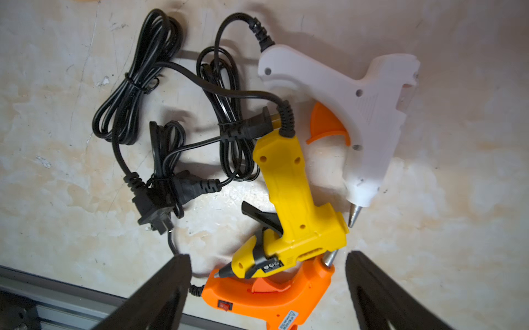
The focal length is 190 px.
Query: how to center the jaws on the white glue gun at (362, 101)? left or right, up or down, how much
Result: right: 6.8 centimetres, up: 6.5 centimetres
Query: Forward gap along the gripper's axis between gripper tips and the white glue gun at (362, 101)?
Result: approx. 7.5 centimetres
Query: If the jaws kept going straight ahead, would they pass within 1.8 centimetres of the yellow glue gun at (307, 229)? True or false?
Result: false
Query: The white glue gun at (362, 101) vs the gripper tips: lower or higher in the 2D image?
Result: higher
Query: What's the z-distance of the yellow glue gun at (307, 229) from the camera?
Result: approx. 15.0 centimetres
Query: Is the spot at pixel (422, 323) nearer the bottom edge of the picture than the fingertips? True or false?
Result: true
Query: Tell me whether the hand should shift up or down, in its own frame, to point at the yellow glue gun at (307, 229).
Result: down
